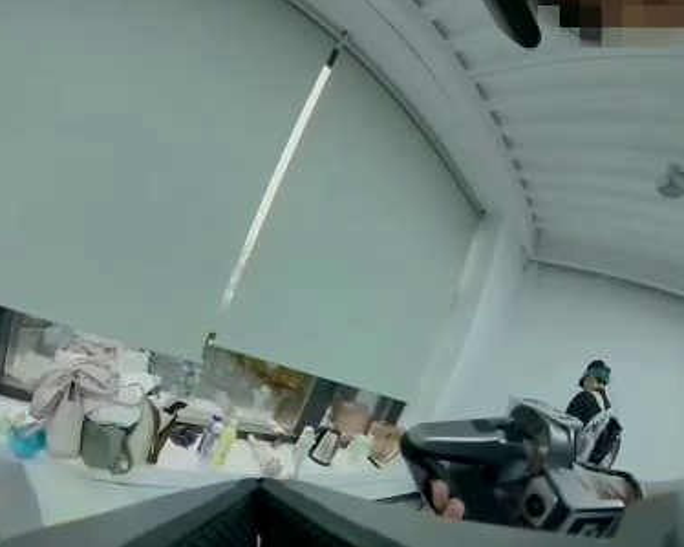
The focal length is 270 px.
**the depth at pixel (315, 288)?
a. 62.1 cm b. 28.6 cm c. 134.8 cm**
c

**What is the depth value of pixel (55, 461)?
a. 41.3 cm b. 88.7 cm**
a

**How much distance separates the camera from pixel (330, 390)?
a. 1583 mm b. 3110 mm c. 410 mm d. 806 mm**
a

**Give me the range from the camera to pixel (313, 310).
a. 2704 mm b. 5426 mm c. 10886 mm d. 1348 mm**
d

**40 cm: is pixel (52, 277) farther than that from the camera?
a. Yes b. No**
a

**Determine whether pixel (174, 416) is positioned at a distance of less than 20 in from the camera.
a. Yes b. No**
b

